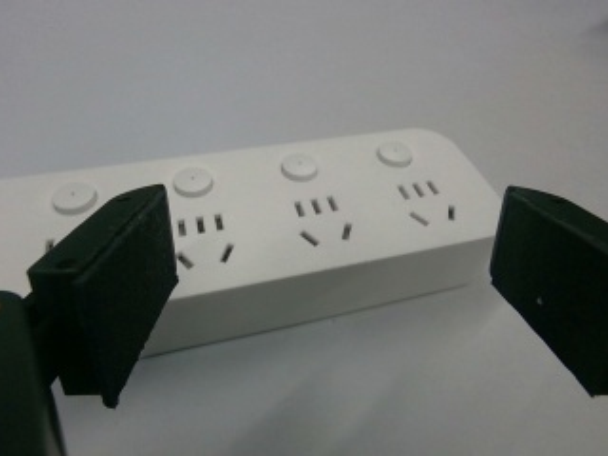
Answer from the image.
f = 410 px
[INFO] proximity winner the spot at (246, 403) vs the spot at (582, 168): The spot at (246, 403).
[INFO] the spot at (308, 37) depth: 33.5 centimeters.
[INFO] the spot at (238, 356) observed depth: 14.1 centimeters.
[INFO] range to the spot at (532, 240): 8.8 centimeters.
